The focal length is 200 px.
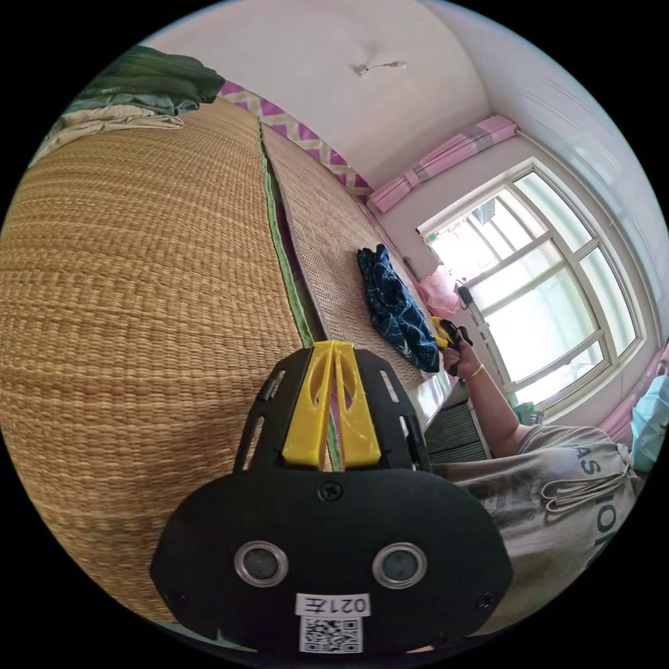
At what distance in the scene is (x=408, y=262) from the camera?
1.77m

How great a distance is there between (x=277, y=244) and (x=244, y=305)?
0.14 meters

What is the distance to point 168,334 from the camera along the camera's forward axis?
0.11 m

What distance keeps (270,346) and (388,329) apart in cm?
25.8

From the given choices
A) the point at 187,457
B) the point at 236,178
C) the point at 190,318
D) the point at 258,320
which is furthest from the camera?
the point at 236,178

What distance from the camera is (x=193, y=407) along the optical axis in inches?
3.93

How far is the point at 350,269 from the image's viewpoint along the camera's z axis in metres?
0.45

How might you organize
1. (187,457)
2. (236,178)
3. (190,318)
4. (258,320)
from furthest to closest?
(236,178)
(258,320)
(190,318)
(187,457)

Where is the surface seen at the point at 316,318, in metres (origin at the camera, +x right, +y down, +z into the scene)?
(-0.030, -0.027, 0.252)

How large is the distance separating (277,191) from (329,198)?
0.51m

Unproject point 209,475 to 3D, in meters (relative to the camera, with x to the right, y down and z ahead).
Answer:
(-0.078, 0.082, 0.085)

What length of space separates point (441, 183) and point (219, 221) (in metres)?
2.38

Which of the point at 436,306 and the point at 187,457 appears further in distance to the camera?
the point at 436,306

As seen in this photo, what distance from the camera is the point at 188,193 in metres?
0.16

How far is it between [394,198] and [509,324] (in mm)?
1742

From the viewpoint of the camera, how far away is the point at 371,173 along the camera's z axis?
1.72 meters

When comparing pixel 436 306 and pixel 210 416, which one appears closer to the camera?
pixel 210 416

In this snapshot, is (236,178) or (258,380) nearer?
(258,380)

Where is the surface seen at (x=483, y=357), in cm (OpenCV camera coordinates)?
(124.7, 15.8, 142.0)

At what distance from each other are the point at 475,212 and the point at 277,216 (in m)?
2.32

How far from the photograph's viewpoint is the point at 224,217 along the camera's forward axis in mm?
197

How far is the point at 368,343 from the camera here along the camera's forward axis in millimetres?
338

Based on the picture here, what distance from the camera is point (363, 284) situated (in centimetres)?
46.1
